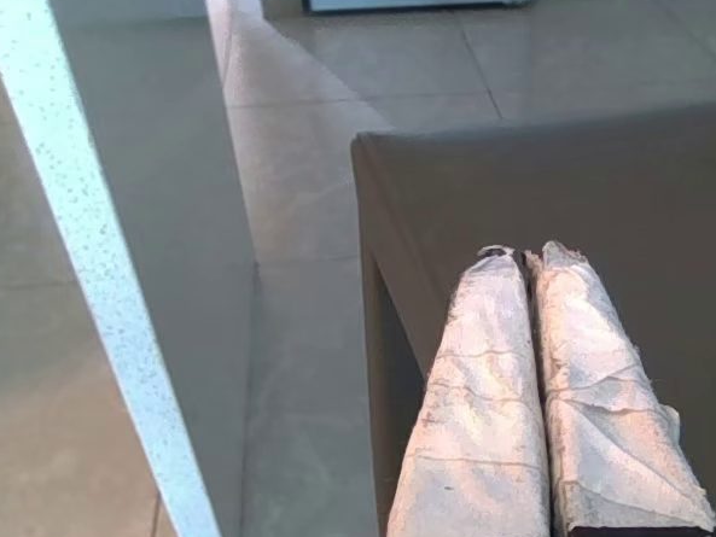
The distance from the camera to the surface at x=39, y=129 is 1.7 ft.
Between the surface at x=294, y=256 and the surface at x=294, y=494, the nearer to the camera turns out to be the surface at x=294, y=494.
Along the camera's viewing axis, the surface at x=423, y=12 is 7.3 ft out.
Between the surface at x=423, y=462 and the surface at x=612, y=39, the object deeper in the scene is the surface at x=612, y=39.
The surface at x=12, y=222 sits 4.9 ft from the camera.
The straight-line distance between the surface at x=294, y=256 and the surface at x=294, y=494 is 1.6 ft.
